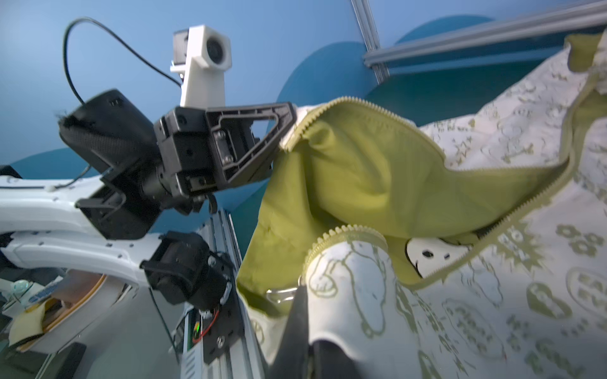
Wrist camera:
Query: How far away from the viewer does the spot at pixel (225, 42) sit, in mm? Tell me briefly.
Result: Looking through the camera, the spot at pixel (225, 42) is about 201 millimeters away.
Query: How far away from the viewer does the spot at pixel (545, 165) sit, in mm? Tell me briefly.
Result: Looking through the camera, the spot at pixel (545, 165) is about 252 millimeters away.
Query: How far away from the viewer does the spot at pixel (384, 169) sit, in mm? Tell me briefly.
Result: Looking through the camera, the spot at pixel (384, 169) is about 185 millimeters away.
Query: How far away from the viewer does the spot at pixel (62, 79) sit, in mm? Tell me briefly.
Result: Looking through the camera, the spot at pixel (62, 79) is about 464 millimeters away.
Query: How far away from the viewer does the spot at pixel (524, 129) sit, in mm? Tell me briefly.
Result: Looking through the camera, the spot at pixel (524, 129) is about 308 millimeters away.
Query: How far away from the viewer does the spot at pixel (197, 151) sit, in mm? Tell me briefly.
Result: Looking through the camera, the spot at pixel (197, 151) is about 175 millimeters away.
